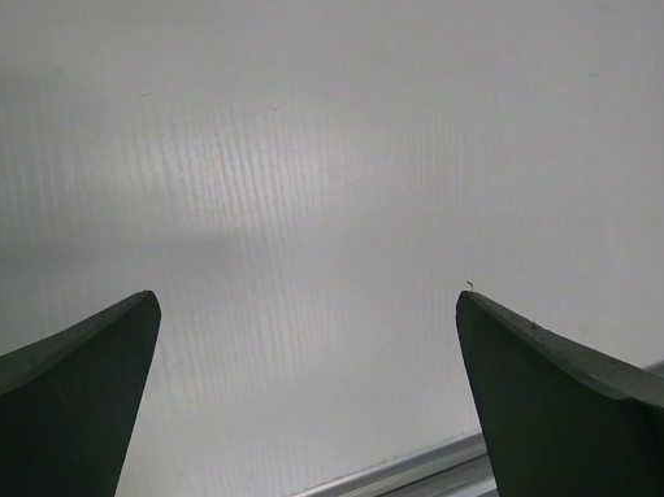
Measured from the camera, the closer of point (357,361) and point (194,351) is point (194,351).
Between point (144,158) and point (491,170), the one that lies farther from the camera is point (491,170).
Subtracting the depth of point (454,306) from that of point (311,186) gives -5.5 cm.
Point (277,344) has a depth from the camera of 26.6 cm.
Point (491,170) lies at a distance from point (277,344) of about 16.7 cm.
